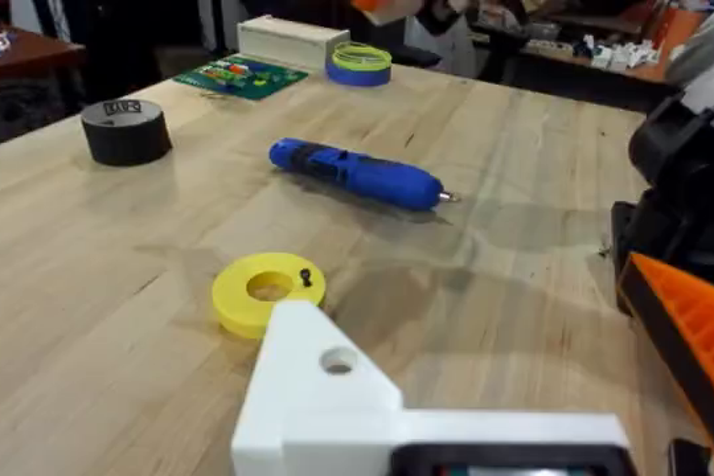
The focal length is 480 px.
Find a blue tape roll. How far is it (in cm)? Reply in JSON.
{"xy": [358, 78], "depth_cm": 85.1}
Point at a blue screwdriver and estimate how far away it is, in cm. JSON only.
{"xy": [357, 173], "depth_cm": 52.5}
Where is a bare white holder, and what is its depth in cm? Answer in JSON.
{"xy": [327, 385], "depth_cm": 11.5}
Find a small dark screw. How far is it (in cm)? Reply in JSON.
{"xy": [306, 277], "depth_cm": 39.6}
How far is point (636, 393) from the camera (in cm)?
36.0
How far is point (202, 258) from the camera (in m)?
0.435
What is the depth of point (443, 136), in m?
0.711
